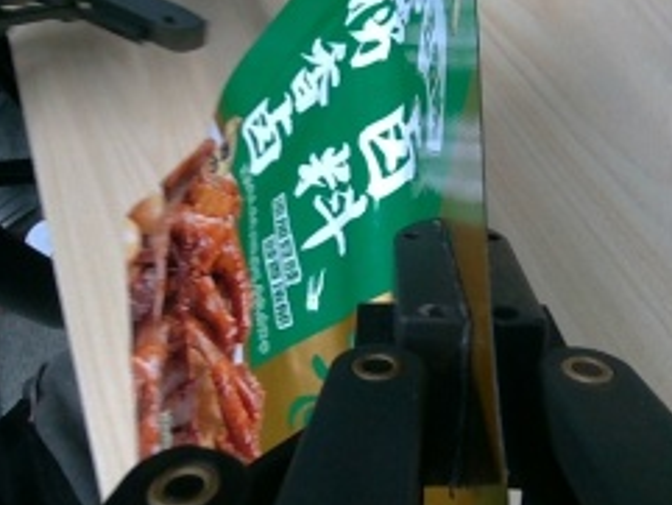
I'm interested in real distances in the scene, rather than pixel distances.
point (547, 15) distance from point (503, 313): 7.1 inches.
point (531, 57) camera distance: 8.6 inches.
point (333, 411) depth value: 2.5 inches.
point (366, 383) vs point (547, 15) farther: Point (547, 15).
